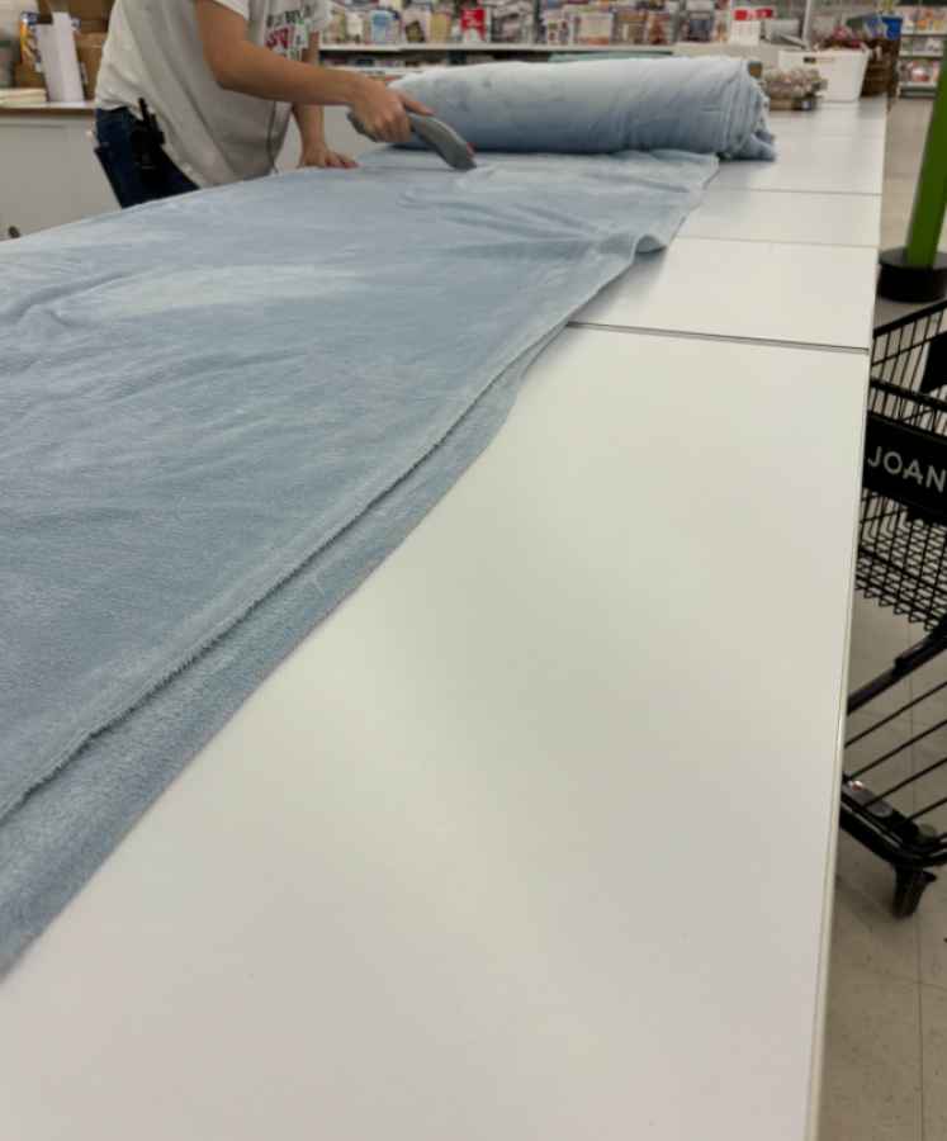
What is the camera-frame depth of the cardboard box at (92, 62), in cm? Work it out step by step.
Edge pixels: (90, 32), (90, 100)
Real size parallel to the image plane ≈ 24.8 cm
Size in the image = 100 − 32 = 68 px
Focal length ≈ 890 px
Distance = focal length × real size / size in the image = 890 × 24.8 / 68 = 324.6 cm
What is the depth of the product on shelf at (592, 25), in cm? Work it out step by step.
Edge pixels: (576, 27), (613, 27)
Real size parallel to the image plane ≈ 19.3 cm
Size in the image = 613 − 576 = 37 px
Distance = focal length × real size / size in the image = 890 × 19.3 / 37 = 464.2 cm
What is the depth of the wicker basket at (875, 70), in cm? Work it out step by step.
Edge pixels: (824, 46), (899, 46)
Real size parallel to the image plane ≈ 26.4 cm
Size in the image = 899 − 824 = 75 px
Distance = focal length × real size / size in the image = 890 × 26.4 / 75 = 313.3 cm
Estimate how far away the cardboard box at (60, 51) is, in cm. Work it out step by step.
Edge pixels: (48, 0), (66, 102)
Real size parallel to the image plane ≈ 37.3 cm
Size in the image = √((66 − 48)² + (102 − 0)²) = 104 px
Distance = focal length × real size / size in the image = 890 × 37.3 / 104 = 319.2 cm
